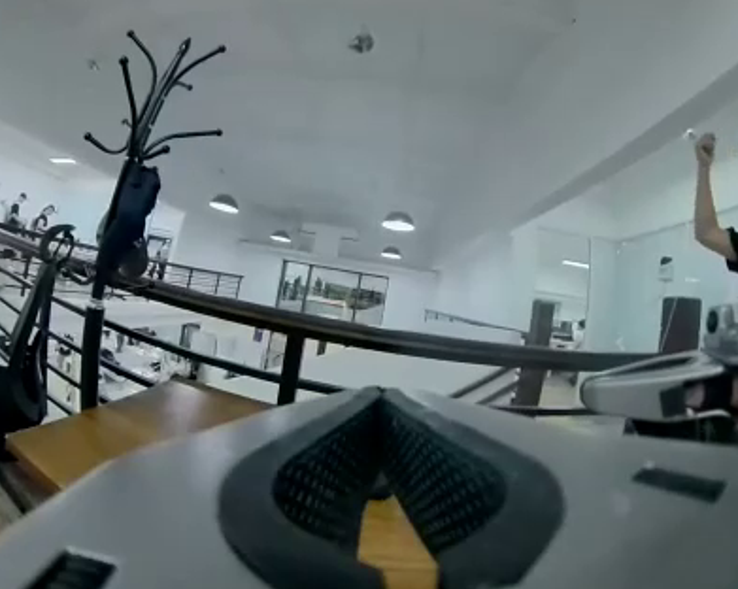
From the spot at pixel (536, 61), how far is the spot at pixel (335, 367), in feet? Return JSON. Answer: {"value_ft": 11.7}
From the spot at pixel (587, 338), how far is the spot at pixel (516, 129), in feet? Return JSON. Answer: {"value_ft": 9.9}
From the spot at pixel (342, 38), how far is the spot at pixel (374, 361), in feet? Return JSON. Answer: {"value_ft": 10.6}
Estimate the camera's range to the spot at pixel (587, 338). Measure in feet. Return JSON. Answer: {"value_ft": 11.4}
Along the viewing direction, how far away is the spot at pixel (465, 38), in feet? Return JSON. Answer: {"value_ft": 6.6}
Need depth of the spot at pixel (335, 367) from the camera. Measure in feet. Return JSON. Answer: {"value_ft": 7.8}
Compare the spot at pixel (536, 61) with the spot at pixel (516, 129): which one is closer to the camera? Return JSON. Answer: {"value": "spot at pixel (536, 61)"}
depth of the spot at pixel (342, 38)
Measure in feet. Return JSON. Answer: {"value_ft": 7.3}
